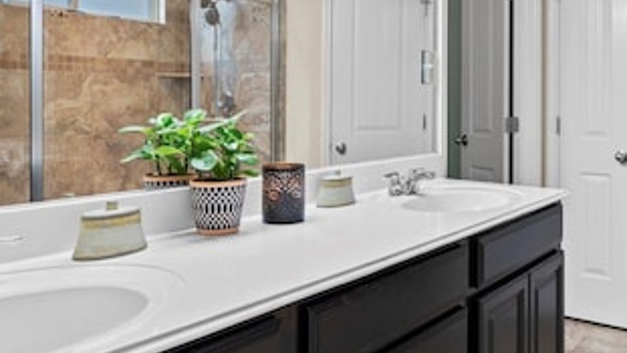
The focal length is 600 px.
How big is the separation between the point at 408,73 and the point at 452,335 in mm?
1040

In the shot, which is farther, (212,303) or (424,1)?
(424,1)

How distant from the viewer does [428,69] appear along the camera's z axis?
7.41 ft

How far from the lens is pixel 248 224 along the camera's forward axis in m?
1.58

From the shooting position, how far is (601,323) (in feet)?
9.95

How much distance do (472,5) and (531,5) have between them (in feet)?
1.14

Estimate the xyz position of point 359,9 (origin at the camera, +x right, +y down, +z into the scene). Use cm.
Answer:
(16, -57, 197)

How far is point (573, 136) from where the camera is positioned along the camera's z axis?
301cm

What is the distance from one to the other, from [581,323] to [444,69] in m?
1.69

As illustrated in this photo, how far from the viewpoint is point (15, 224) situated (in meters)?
1.26

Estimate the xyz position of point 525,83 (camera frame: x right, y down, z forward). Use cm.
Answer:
(114, -50, 304)

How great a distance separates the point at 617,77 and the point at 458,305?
195 centimetres

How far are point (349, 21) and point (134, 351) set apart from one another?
1362 millimetres

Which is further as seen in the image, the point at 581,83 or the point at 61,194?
the point at 581,83

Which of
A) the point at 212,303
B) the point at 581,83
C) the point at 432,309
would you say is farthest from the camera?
the point at 581,83

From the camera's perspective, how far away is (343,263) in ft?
3.88

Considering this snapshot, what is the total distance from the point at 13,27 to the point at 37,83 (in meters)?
0.11

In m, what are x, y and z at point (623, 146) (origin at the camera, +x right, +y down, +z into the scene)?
(1.60, -0.14, 2.83)

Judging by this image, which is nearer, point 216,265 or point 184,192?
point 216,265

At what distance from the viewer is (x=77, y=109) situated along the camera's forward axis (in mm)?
1340

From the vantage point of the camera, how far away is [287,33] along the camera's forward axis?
5.66ft

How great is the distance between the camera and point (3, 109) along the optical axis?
1253mm

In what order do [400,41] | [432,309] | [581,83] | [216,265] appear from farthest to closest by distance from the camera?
[581,83] > [400,41] > [432,309] > [216,265]
